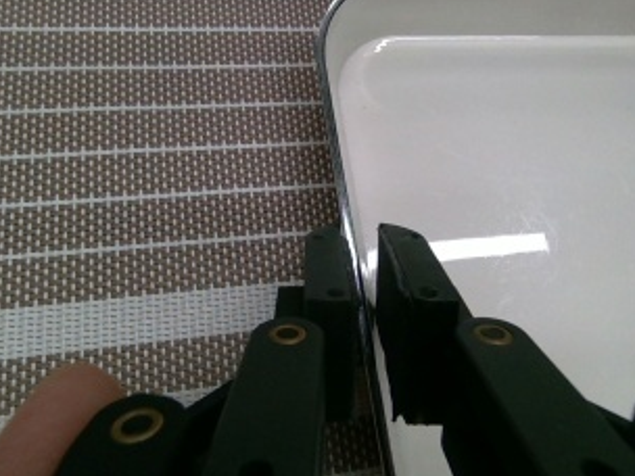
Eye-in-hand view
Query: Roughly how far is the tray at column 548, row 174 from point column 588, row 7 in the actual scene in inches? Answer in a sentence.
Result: Taking depth into account, the tray at column 548, row 174 and point column 588, row 7 are 2.2 inches apart.
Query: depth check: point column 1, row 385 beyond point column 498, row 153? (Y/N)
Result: N
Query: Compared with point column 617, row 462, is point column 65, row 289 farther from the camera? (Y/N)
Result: Y
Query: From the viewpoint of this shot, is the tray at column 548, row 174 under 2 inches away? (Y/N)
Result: N
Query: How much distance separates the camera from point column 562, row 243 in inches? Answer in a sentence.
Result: The distance between the lens and point column 562, row 243 is 4.5 inches.
